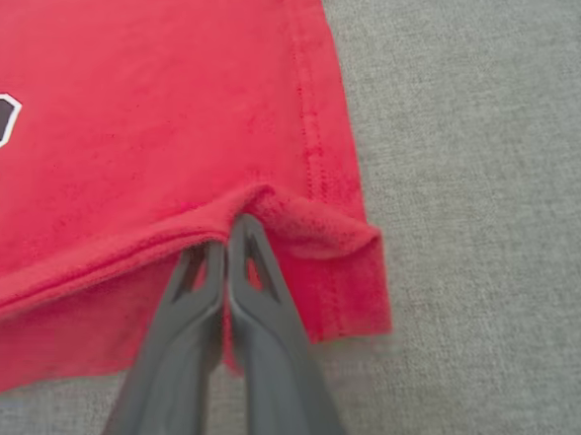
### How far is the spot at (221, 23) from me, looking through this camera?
19.5 centimetres.

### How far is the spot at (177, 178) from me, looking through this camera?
16.0 centimetres.

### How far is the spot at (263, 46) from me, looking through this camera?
18.7 centimetres.

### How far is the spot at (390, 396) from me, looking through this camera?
14.0 centimetres.

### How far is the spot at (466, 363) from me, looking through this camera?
14.2 centimetres.

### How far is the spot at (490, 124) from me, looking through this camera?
17.1 centimetres.

